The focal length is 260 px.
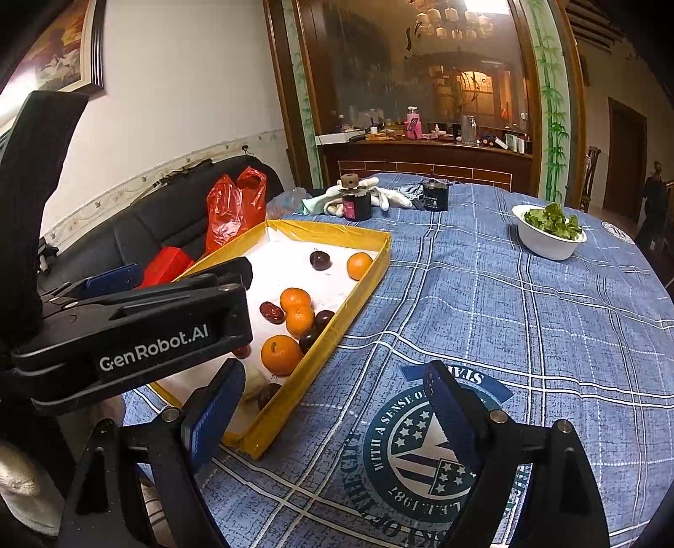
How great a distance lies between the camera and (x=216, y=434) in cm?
7.3

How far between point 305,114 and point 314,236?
150.0 centimetres

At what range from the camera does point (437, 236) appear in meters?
0.40

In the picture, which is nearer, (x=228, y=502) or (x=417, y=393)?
(x=228, y=502)

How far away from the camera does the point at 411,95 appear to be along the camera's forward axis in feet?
3.49

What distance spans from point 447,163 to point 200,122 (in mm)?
1386

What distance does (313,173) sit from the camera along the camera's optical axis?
1.70 metres

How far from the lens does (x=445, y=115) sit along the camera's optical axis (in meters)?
1.03

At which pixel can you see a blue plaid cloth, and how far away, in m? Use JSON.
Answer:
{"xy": [485, 295], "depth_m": 0.272}

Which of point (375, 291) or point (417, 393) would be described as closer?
point (417, 393)

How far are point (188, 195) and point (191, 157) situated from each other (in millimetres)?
323

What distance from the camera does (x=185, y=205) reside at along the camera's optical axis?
106.5cm

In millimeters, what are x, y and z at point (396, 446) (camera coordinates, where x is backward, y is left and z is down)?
(-159, -46, 112)

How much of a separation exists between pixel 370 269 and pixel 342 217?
10.32 inches

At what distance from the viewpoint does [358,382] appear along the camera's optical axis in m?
0.19

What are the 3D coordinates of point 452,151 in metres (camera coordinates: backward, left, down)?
(-0.999, -0.562, -0.656)

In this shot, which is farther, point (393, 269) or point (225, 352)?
point (393, 269)

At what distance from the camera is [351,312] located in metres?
0.25
